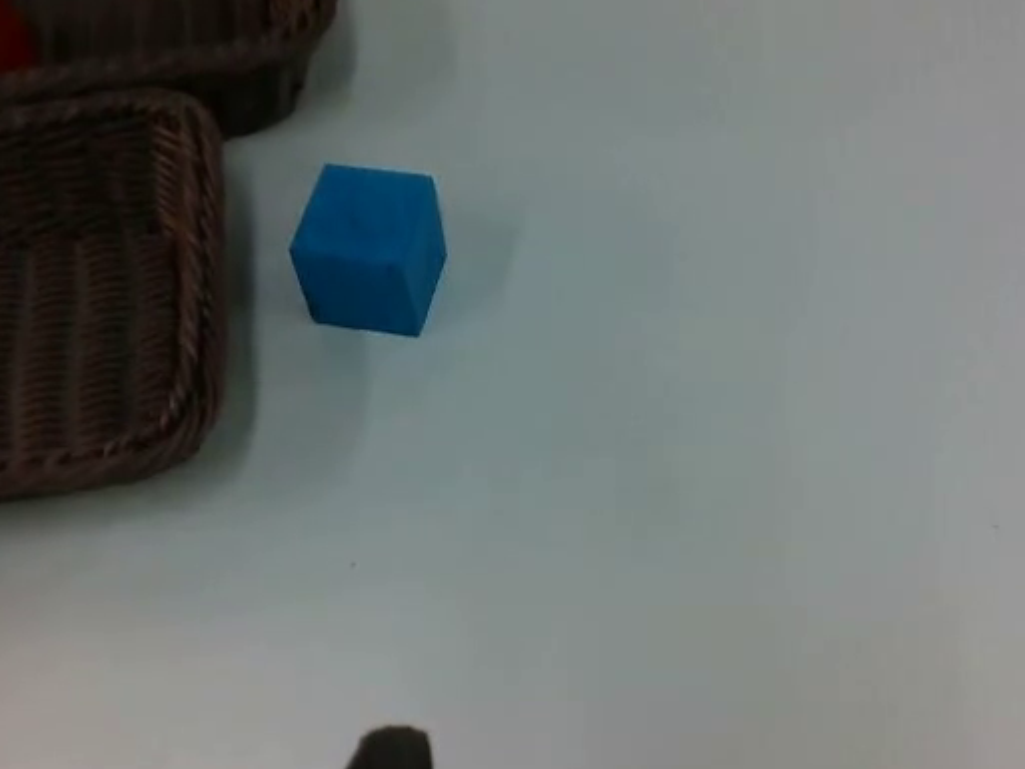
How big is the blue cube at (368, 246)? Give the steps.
Physical size ≈ 6.7 cm
Edges: (358, 329), (378, 170)
Size in pixels = √((378 − 358)² + (329 − 170)²) = 160 px
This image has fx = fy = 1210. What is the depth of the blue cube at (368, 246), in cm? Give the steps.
Distance from the camera = focal length × physical size / size in pixels = 1210 × 6.7 / 160 = 50.7 cm
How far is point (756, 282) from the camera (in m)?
0.523
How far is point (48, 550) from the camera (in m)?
0.486
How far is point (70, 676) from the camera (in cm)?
45.6
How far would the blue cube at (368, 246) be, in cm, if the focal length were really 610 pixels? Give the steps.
Distance from the camera = focal length × physical size / size in pixels = 610 × 6.7 / 160 = 25.5 cm
